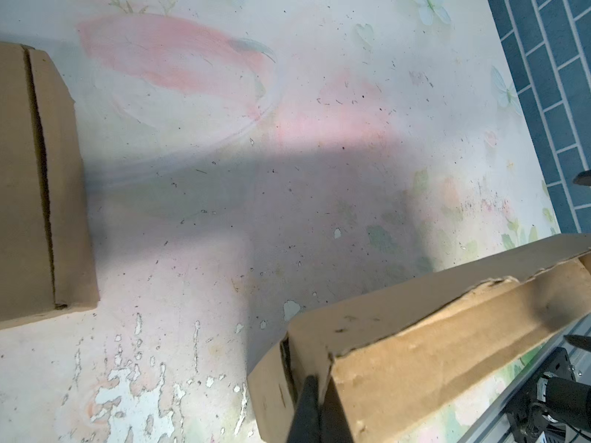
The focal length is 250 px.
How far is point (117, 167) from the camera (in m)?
0.220
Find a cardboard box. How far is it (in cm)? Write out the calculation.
Pixel: (34, 280)
Edges: (35, 50), (35, 320)
Size in the image = 320 - 50 = 270 px
Actual size ≈ 16.4 cm
Distance from the camera = focal length · actual size / size in the image = 250 · 16.4 / 270 = 15.2 cm
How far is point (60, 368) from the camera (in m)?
0.188
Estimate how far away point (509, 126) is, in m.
0.514
